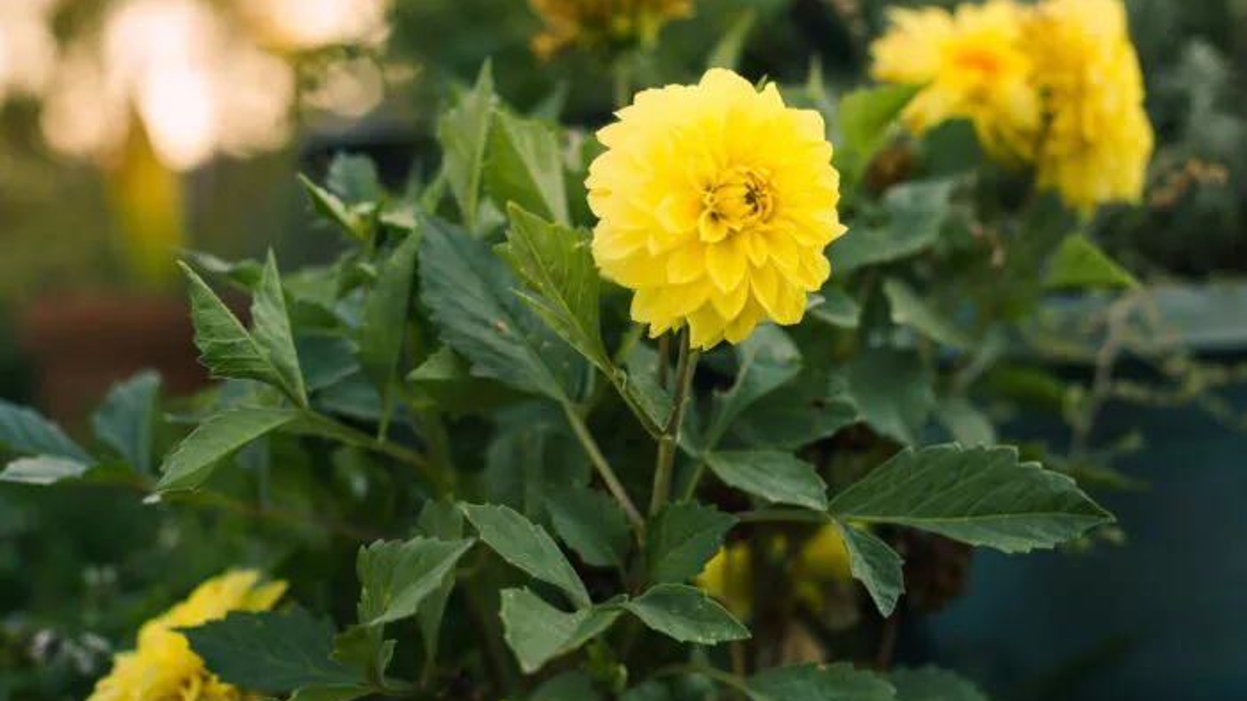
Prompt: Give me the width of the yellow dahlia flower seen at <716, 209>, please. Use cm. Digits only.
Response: 8

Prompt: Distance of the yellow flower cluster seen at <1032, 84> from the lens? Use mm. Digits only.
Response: 838

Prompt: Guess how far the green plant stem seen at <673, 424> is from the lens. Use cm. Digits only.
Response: 66

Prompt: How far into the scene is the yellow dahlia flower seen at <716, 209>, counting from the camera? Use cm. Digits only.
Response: 61

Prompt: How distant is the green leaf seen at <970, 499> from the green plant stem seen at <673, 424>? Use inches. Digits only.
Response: 4

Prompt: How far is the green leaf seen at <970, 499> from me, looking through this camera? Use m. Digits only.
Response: 0.68

